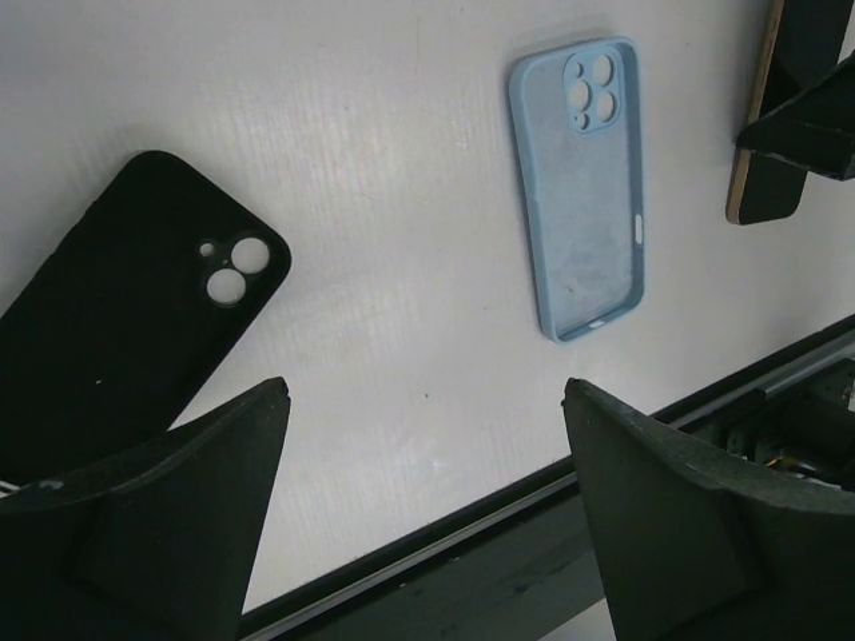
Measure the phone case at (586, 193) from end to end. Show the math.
Real size ~ 16.8 cm
Edge pixels: (570, 47), (601, 325)
Apparent size = sqrt((601 - 570)**2 + (325 - 47)**2) = 280 px
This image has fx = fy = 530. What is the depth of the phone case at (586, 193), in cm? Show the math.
Depth = focal length * real size / apparent size = 530 * 16.8 / 280 = 31.8 cm
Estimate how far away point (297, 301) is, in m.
0.25
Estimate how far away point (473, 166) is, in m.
0.27
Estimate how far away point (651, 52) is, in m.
0.30
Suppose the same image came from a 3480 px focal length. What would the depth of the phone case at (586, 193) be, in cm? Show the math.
Depth = focal length * real size / apparent size = 3480 * 16.8 / 280 = 208.8 cm
